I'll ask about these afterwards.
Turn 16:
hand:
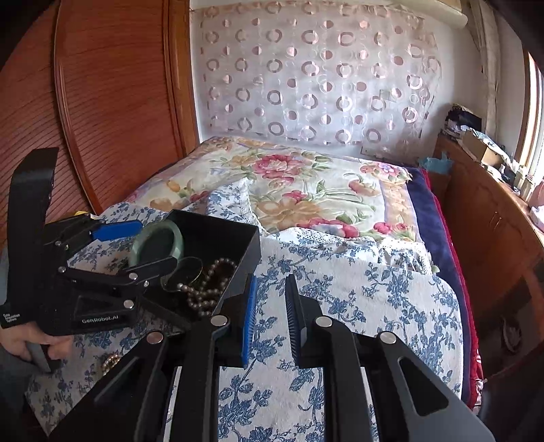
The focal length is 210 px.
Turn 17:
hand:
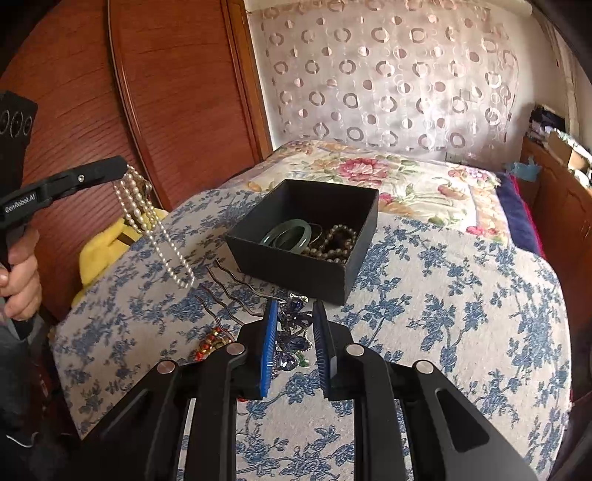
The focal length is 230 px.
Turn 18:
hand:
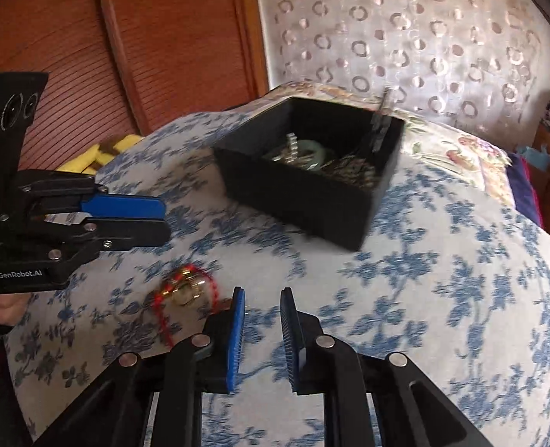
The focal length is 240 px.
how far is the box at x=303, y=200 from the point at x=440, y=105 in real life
201.0 cm
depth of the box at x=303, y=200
15.8 cm
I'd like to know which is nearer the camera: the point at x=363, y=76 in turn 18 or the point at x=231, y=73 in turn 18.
the point at x=231, y=73 in turn 18
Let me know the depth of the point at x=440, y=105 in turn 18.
137.4 cm
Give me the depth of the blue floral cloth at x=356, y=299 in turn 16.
22.2 cm
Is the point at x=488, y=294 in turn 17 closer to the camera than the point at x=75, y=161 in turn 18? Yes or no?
yes
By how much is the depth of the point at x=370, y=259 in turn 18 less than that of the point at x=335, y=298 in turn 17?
4.4 cm
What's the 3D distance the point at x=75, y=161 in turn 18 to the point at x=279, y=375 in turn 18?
69.4 cm
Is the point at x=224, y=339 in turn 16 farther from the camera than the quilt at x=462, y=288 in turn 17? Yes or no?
no
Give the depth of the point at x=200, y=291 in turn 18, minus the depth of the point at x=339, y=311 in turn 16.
-6.1 cm
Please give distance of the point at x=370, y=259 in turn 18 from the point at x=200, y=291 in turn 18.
12.0 cm
